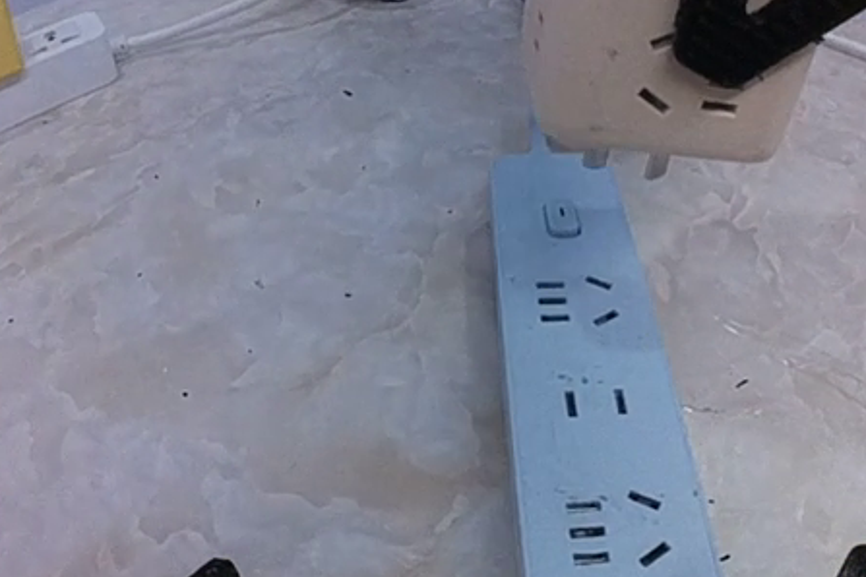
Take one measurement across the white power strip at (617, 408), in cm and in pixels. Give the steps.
Real size ≈ 4.3 cm
Opposite edges: (508, 421), (677, 402)
Size in pixels = √((677 − 508)² + (421 − 402)²) = 170 px
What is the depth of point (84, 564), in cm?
14.5
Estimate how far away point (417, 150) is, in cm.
29.0
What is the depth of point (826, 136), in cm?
32.7
